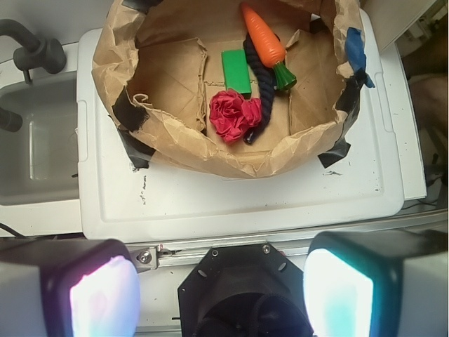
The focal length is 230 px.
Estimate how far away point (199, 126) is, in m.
0.276
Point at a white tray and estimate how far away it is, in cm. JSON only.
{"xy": [232, 204], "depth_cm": 28.3}
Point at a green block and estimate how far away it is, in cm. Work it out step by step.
Pixel: (236, 71)
Edge pixels: (224, 75), (249, 72)
Apparent size = √((249 − 224)² + (75 − 72)²) = 25 px
Actual size ≈ 3.1 cm
Distance = focal length × actual size / apparent size = 230 × 3.1 / 25 = 28.5 cm
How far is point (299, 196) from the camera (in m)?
0.280
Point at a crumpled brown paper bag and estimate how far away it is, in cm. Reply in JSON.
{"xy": [168, 137], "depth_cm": 17.2}
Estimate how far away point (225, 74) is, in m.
0.284
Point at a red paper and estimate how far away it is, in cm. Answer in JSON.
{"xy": [235, 116], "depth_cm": 25.7}
